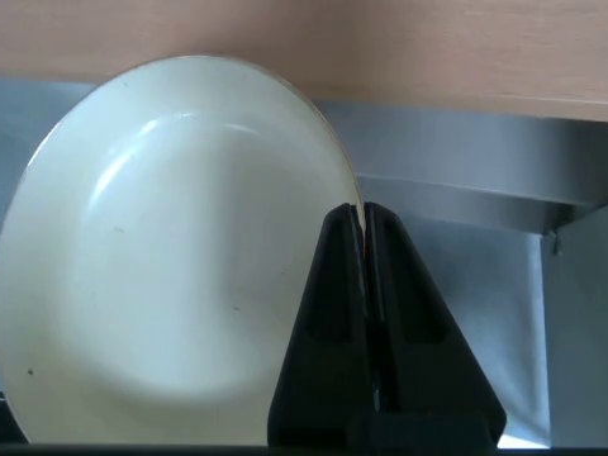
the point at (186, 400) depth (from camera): 16 cm
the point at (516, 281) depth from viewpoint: 86 cm
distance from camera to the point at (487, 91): 18 cm
